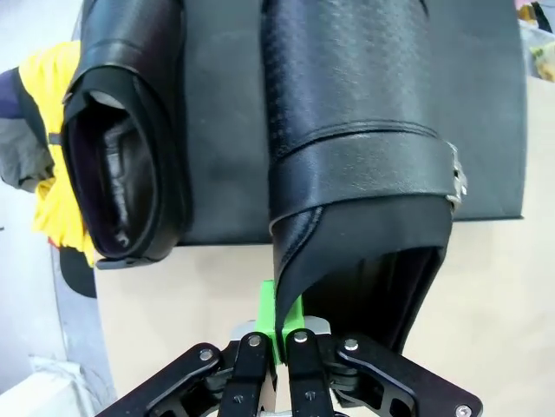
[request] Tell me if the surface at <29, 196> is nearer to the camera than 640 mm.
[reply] no
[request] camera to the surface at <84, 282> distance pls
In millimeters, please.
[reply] Estimated at 793 mm.
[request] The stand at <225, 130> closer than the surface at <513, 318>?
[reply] yes
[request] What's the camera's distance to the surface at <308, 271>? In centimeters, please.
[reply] The depth is 10.1 cm.
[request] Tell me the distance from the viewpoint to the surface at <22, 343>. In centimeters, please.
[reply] Close to 124.8 cm.
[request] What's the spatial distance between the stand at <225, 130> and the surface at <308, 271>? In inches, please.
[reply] About 6.9 in, straight-line.
